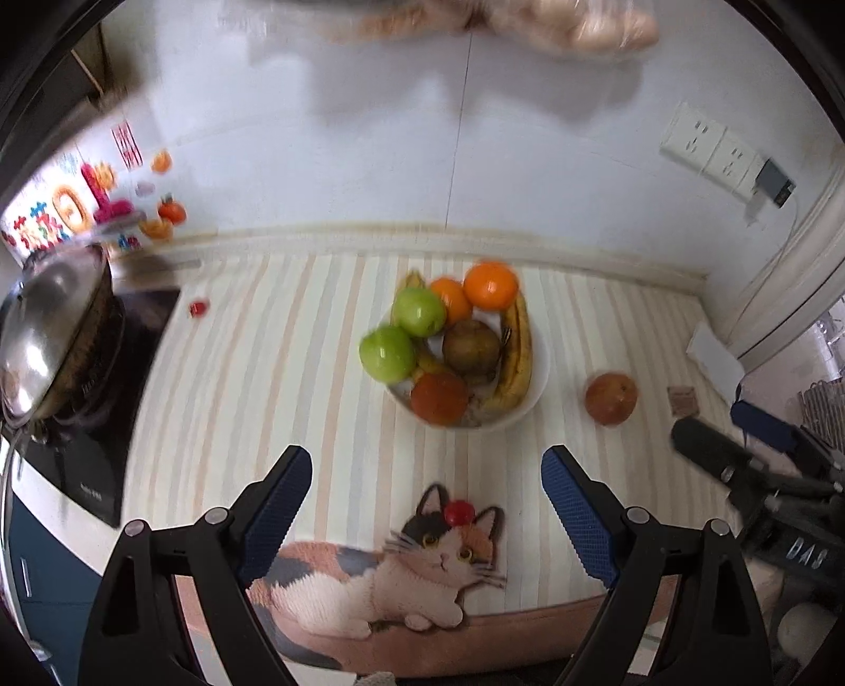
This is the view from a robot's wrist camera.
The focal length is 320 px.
Q: Planning a pinch grasp on the small fruit at 385,351: how wide is it (inches)? Digits only.
A: 2.1
Q: Is the orange at 491,284's width under 3 inches? Return a boolean.
A: true
Q: Determine the physical width of the green apple at 418,308. Measure in inches. Digits only.
A: 2.3
Q: How far does the fruit plate at 400,391 sit from the orange at 491,284 (inches)? Digits only.
A: 6.0
